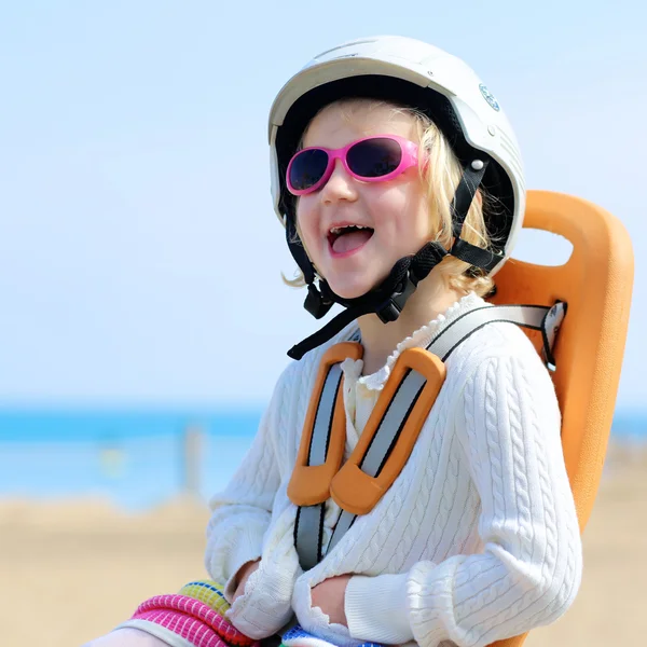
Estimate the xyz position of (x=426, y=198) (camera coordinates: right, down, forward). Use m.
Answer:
(0.28, -0.34, 2.63)

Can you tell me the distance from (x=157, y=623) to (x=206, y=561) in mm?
305

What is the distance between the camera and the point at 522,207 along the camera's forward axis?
9.34 feet

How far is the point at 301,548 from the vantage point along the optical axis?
2613mm

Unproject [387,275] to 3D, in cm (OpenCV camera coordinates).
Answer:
(18, -13, 262)

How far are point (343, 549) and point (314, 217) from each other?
910mm

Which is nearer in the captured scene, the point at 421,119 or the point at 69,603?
the point at 421,119

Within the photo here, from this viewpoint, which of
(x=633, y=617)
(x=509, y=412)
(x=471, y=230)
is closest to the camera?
(x=509, y=412)

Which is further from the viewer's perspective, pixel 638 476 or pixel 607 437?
pixel 638 476

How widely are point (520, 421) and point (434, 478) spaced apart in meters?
0.28

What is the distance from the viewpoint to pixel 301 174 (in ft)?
8.93

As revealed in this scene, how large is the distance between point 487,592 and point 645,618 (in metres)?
5.86

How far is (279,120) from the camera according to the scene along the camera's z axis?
294cm

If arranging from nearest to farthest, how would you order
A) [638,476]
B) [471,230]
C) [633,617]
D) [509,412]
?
[509,412] → [471,230] → [633,617] → [638,476]

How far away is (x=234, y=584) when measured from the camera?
2729 millimetres

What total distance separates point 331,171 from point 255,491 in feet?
3.35

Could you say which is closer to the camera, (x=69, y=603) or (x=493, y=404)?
(x=493, y=404)

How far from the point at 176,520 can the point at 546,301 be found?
34.8 ft

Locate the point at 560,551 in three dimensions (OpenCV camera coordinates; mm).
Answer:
(546, 527, 2213)

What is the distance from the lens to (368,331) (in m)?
2.82

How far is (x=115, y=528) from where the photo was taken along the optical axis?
1202 cm

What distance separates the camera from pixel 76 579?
8820 millimetres

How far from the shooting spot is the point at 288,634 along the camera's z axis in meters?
2.46
